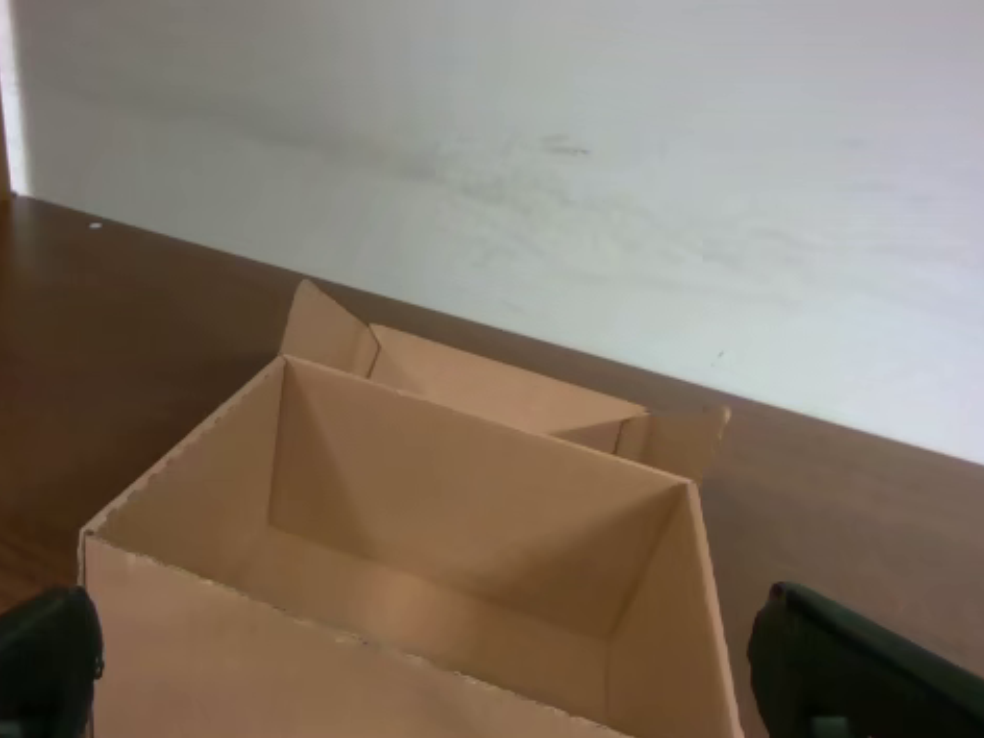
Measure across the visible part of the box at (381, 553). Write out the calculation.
Actual size: about 20.7 cm
Opposite edges: (82, 553), (707, 553)
Size in the image = 707 - 82 = 625 px
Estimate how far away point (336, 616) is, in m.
0.307
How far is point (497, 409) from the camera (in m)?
0.444
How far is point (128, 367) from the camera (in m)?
0.450
